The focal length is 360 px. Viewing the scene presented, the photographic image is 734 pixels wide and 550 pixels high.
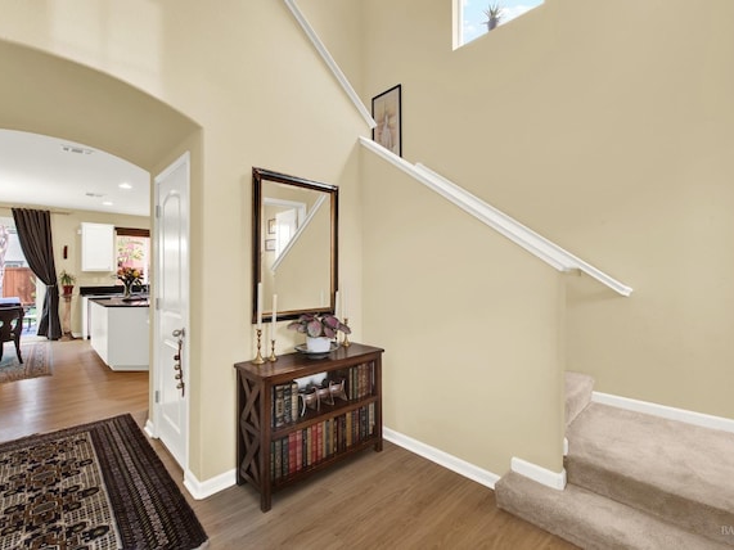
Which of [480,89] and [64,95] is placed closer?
[64,95]

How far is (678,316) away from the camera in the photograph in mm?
2484

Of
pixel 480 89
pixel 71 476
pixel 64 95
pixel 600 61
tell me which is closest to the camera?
pixel 64 95

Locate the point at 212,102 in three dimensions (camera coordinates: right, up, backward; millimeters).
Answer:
(-940, 1049, -2124)

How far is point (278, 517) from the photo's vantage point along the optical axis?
191cm

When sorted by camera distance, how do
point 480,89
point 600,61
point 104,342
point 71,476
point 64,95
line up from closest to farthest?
point 64,95, point 71,476, point 600,61, point 480,89, point 104,342

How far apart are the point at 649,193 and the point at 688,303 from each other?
2.58ft

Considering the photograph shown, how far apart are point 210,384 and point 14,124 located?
82.5 inches

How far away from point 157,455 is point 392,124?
3.83 m

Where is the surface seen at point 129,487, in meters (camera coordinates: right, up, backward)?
(-1.47, -1.31, -2.13)

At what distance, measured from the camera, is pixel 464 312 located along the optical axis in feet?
7.76

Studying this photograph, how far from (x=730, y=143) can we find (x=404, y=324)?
7.66 feet

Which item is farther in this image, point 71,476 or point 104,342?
point 104,342

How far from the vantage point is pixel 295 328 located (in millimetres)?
2378

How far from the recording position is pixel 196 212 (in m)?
2.13

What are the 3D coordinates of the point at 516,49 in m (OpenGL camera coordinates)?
(1.29, 1.96, -3.13)

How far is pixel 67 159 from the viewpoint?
4.13 metres

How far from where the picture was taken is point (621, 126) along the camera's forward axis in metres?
2.62

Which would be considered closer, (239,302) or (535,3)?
(239,302)

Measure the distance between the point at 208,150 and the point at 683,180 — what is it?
3050 millimetres

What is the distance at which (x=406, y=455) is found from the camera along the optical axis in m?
2.59

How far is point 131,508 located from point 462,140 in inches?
148

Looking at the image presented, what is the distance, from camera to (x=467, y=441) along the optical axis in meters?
2.36
